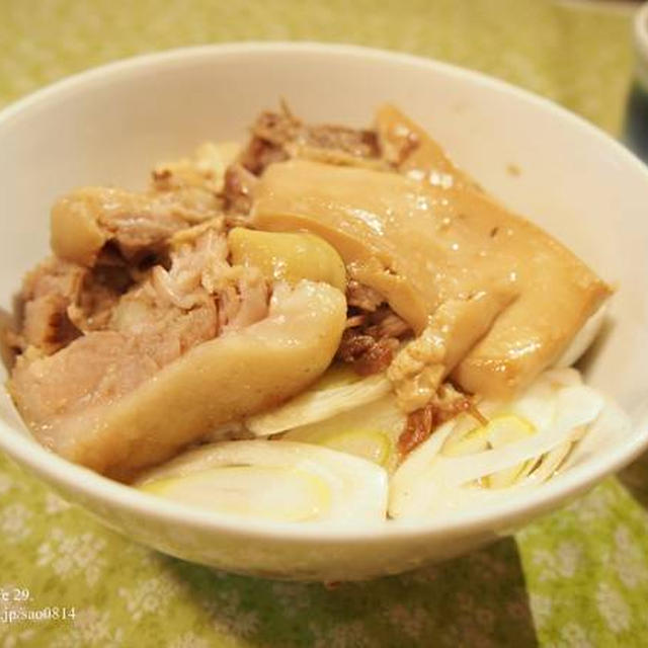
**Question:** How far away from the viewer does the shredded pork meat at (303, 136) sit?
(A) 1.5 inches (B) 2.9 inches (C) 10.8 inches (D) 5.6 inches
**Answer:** (C) 10.8 inches

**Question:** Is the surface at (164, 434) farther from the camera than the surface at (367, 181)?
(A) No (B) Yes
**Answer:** (A) No

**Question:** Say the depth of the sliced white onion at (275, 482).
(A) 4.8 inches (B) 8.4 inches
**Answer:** (B) 8.4 inches

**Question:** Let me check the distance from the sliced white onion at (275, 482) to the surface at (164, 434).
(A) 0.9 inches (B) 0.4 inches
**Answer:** (A) 0.9 inches

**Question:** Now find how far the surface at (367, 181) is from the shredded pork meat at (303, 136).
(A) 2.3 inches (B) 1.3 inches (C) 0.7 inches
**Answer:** (B) 1.3 inches

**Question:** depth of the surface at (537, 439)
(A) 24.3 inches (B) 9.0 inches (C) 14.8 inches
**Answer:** (B) 9.0 inches

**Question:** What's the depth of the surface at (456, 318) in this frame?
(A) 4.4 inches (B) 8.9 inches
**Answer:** (B) 8.9 inches

